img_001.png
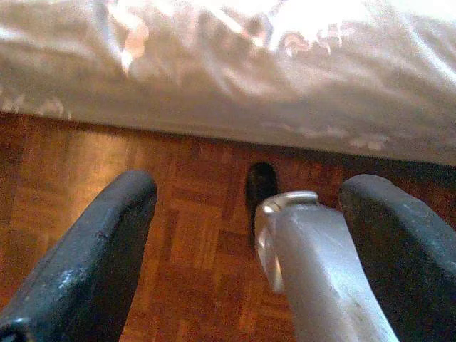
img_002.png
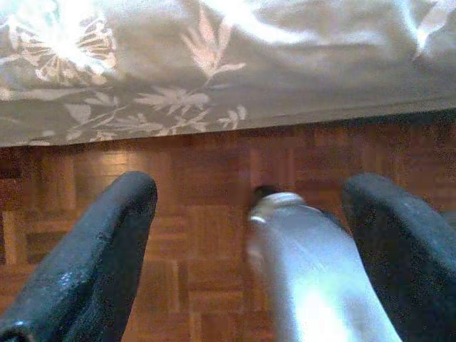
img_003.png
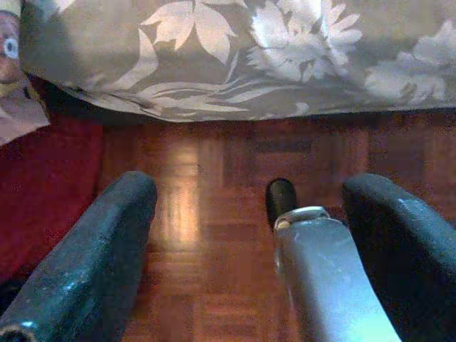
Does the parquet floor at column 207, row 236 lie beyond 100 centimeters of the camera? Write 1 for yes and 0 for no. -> 0
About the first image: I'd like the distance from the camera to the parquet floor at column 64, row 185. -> 69.4 centimeters
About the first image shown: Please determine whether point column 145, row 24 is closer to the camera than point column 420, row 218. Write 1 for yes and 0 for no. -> 0
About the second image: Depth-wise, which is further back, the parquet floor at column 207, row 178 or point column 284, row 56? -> the parquet floor at column 207, row 178
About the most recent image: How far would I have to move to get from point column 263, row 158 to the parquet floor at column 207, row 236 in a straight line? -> 22.4 centimeters
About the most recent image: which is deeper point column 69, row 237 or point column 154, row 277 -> point column 154, row 277
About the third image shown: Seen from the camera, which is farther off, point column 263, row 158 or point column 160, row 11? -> point column 263, row 158
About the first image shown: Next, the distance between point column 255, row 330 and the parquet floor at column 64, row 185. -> 58.8 centimeters
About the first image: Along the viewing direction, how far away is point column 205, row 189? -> 68.3 centimeters
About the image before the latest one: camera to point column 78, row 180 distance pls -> 68.0 centimeters
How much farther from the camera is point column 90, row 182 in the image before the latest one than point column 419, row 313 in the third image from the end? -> 61.2 centimeters
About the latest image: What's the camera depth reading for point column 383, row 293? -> 7.7 centimeters
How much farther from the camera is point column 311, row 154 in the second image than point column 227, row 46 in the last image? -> 41.1 centimeters
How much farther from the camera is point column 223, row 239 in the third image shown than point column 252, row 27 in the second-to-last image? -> 45.6 centimeters
